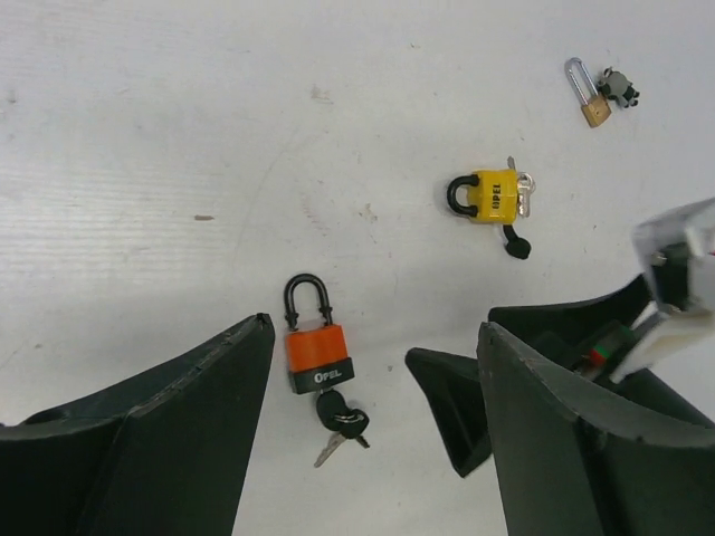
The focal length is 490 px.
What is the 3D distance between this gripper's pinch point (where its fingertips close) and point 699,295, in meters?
0.119

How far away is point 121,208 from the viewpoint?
31.9cm

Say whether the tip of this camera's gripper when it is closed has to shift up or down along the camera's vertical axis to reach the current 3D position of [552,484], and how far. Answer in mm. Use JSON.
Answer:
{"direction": "down", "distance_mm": 17}

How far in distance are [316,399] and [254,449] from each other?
0.057 m

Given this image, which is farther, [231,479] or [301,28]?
[301,28]

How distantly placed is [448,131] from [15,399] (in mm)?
369

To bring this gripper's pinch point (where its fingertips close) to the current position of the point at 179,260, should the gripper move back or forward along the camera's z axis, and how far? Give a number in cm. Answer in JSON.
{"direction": "forward", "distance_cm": 18.3}

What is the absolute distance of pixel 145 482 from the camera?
7.9 centimetres

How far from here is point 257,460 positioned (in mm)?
352

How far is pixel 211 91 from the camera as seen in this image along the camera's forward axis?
34.3 centimetres

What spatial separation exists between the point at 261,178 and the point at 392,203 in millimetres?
108

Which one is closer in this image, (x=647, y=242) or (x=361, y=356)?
(x=647, y=242)

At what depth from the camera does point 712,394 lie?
0.593 metres

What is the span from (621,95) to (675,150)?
4.89 inches

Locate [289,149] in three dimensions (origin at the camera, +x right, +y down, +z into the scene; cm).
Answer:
(-5.0, -8.9, 36.6)

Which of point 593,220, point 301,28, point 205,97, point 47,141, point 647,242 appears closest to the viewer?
point 647,242

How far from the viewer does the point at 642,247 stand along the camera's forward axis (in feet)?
0.620

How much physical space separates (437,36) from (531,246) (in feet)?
0.697

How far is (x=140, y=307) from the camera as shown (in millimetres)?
322

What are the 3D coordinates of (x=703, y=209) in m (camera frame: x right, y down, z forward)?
(0.141, -0.024, 0.187)

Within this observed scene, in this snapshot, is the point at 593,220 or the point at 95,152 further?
the point at 593,220

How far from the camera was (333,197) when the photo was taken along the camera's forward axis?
379 millimetres

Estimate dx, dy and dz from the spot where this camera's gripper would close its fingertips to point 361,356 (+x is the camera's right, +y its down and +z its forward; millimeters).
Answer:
(-1, 52, 238)

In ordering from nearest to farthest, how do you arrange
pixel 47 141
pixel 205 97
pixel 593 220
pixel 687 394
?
1. pixel 47 141
2. pixel 205 97
3. pixel 593 220
4. pixel 687 394

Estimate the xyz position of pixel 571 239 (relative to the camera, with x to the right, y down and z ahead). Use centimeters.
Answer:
(22.3, -3.0, 48.9)

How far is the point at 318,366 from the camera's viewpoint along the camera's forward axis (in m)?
0.348

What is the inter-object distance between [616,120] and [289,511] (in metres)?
0.511
